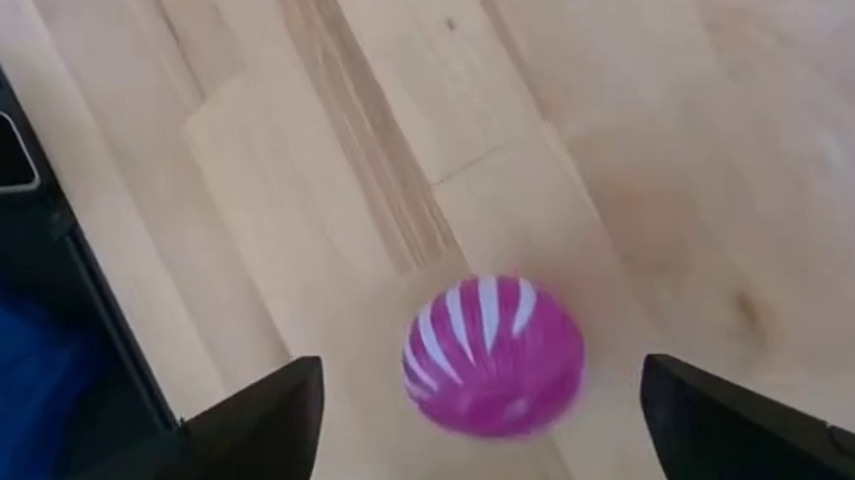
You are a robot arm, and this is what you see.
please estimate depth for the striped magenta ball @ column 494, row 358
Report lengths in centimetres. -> ~14.3 cm
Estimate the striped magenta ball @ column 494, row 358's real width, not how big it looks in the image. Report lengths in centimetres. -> ~5.1 cm
